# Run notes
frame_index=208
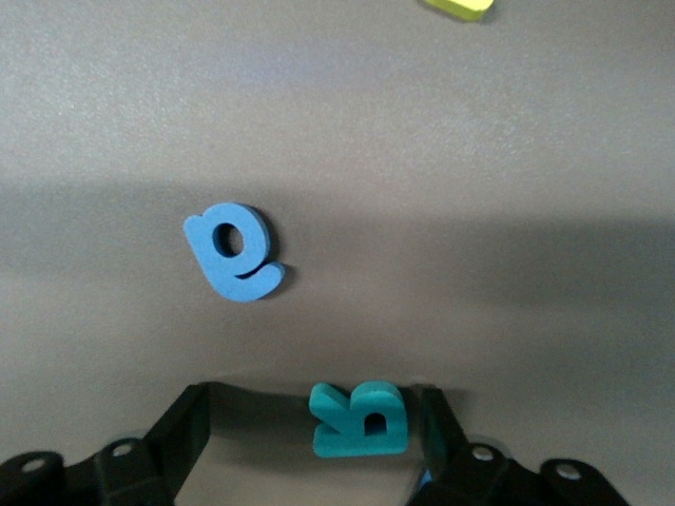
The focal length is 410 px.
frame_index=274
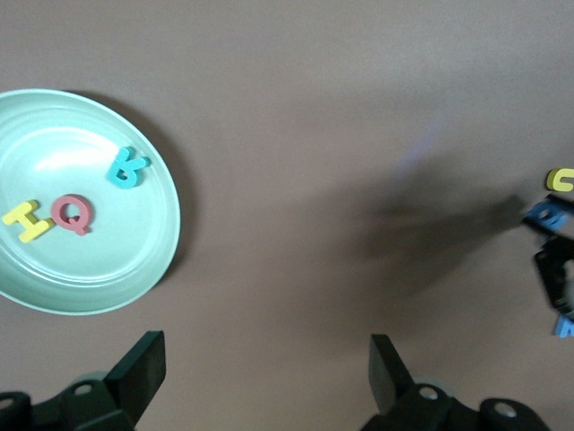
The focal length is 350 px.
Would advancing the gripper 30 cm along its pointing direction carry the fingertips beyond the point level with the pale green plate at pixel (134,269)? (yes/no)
yes

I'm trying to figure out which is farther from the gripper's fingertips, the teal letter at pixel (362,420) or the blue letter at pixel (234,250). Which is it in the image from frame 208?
the blue letter

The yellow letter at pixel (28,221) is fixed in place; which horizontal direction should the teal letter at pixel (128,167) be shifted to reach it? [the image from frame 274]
left

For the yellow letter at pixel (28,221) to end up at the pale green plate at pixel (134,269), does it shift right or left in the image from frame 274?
right

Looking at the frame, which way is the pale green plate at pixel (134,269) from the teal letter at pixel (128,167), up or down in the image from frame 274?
down

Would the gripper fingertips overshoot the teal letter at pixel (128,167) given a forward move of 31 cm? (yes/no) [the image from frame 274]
yes

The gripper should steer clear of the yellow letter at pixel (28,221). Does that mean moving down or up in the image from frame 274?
down

